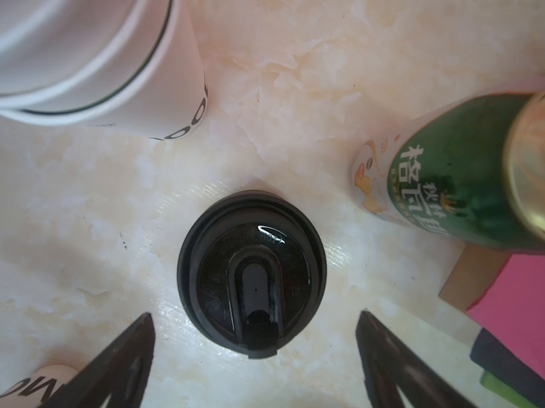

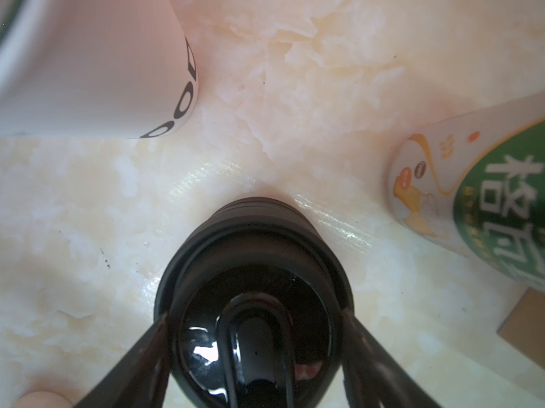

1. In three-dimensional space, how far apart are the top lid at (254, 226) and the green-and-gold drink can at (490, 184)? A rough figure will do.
approx. 8 centimeters
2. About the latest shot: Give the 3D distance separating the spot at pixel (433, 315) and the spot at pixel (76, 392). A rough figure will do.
approx. 26 centimeters
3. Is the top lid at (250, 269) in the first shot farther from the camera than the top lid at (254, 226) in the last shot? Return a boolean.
true
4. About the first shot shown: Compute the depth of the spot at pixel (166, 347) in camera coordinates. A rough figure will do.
approx. 19 centimeters
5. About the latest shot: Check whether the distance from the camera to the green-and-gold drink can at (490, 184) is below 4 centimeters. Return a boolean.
false
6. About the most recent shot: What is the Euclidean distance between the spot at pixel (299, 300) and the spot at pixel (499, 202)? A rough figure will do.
approx. 7 centimeters
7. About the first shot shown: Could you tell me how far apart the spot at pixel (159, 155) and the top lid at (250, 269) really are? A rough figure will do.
approx. 12 centimeters
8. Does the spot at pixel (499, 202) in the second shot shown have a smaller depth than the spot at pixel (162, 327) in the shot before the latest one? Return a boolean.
true
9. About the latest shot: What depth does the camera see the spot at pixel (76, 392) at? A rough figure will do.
approx. 17 centimeters
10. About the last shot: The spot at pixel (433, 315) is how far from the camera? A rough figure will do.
approx. 16 centimeters
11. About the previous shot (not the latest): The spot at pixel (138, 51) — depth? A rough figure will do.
approx. 7 centimeters
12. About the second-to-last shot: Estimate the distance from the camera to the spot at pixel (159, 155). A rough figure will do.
approx. 18 centimeters
